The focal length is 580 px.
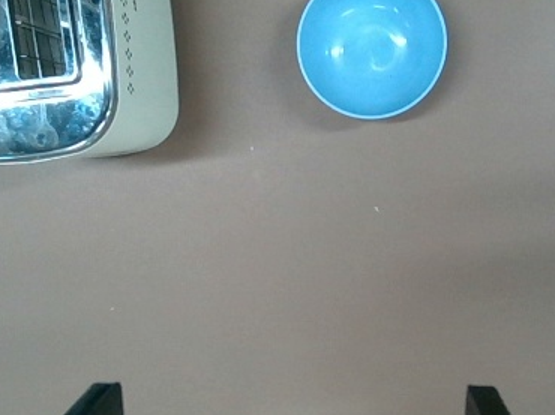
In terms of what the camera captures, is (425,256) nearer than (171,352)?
Yes

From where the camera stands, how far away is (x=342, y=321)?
0.60 meters

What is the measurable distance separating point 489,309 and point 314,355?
188mm

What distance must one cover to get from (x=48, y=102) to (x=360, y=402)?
0.42m

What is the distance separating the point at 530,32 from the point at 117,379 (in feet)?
1.82

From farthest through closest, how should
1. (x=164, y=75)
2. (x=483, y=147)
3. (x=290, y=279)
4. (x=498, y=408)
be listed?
(x=290, y=279), (x=483, y=147), (x=164, y=75), (x=498, y=408)

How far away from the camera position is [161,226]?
0.61m

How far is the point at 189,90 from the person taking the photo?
596mm

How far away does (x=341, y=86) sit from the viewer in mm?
558

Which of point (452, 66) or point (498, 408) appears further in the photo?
point (452, 66)

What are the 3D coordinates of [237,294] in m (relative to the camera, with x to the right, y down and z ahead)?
(-0.040, 0.090, 0.612)

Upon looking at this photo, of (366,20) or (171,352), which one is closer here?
(366,20)

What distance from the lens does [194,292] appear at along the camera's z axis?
0.62m

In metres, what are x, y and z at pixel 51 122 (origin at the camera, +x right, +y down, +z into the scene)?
(-0.166, -0.064, 0.446)

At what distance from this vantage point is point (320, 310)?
23.73 inches

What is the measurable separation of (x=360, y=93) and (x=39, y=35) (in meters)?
0.28

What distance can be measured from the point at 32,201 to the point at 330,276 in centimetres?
32.1

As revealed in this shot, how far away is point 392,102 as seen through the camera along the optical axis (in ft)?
1.77

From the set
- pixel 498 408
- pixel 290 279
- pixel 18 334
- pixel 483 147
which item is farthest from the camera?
pixel 18 334

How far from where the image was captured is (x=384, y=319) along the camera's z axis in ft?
1.95

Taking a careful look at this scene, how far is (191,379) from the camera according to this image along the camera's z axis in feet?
2.07

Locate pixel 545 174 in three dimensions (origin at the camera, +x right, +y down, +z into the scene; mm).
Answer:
(267, -33, 557)

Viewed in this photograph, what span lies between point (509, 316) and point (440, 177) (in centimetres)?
16.1
